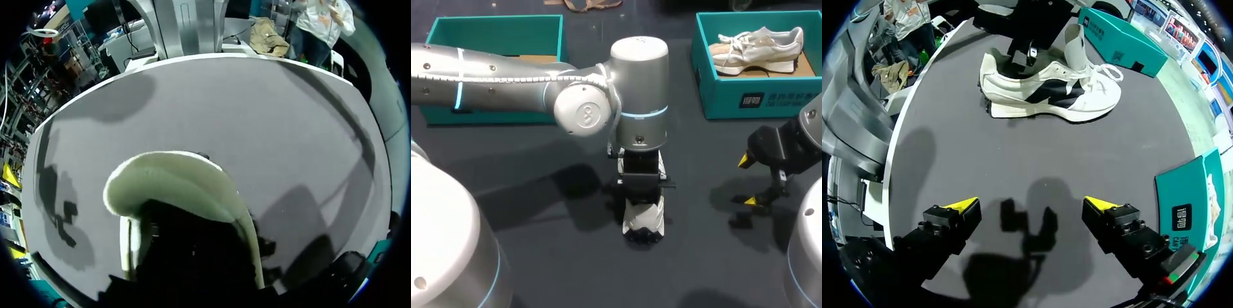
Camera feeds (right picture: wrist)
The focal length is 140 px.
Of the surface at (1099,56) and the surface at (1142,106), the one sitting further away is the surface at (1099,56).
The surface at (982,198) appears at a camera distance of 21.8 cm.
The depth at the surface at (1112,123) is 27.5 cm.
